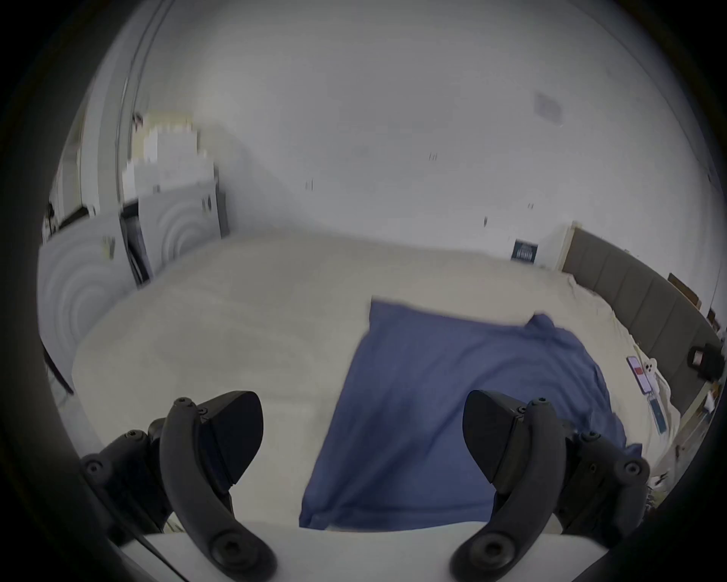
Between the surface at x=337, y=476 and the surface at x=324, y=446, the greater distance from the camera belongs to the surface at x=324, y=446.
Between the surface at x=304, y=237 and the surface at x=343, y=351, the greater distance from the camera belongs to the surface at x=304, y=237.
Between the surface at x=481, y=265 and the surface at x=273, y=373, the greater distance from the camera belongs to the surface at x=481, y=265.
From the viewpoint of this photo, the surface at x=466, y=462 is 0.225 metres away.
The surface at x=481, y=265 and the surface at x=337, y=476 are 0.956 metres apart.
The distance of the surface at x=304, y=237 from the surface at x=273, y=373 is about 0.807 metres.
